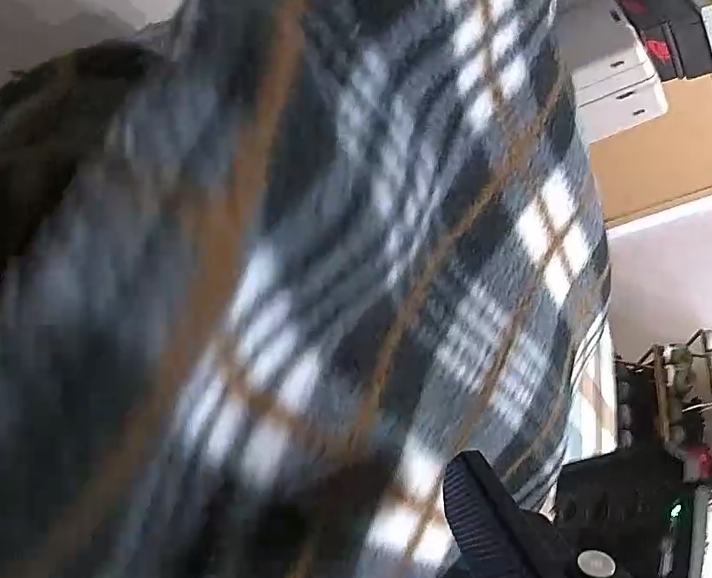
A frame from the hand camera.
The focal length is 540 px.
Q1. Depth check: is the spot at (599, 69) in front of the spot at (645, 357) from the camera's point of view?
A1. yep

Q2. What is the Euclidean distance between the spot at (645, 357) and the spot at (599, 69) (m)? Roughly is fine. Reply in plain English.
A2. Close to 1.0 m.

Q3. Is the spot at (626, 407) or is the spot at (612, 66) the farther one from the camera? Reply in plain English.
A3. The spot at (626, 407) is further.

